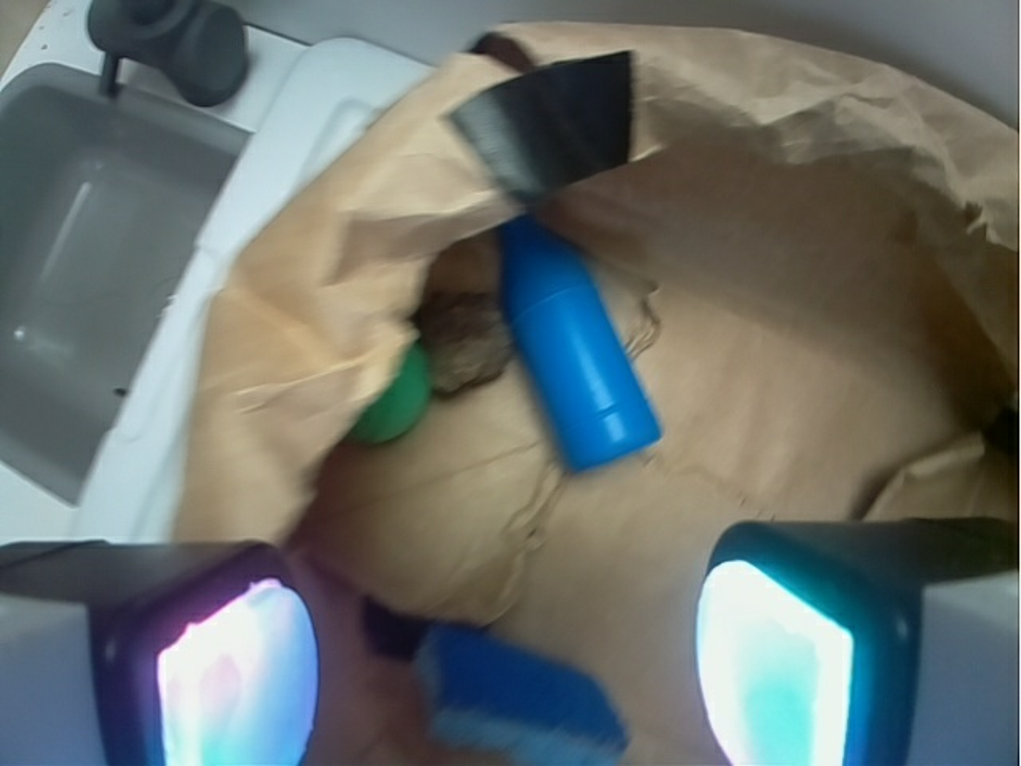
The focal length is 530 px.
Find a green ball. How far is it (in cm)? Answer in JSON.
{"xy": [391, 407], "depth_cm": 17.1}
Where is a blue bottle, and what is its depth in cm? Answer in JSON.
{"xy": [575, 350], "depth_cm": 16.8}
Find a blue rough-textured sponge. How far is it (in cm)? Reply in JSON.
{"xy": [519, 694], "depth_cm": 16.3}
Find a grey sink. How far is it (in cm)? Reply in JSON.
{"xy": [80, 256], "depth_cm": 27.8}
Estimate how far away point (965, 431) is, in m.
0.189
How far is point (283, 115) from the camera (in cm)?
21.5
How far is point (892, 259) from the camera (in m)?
0.170
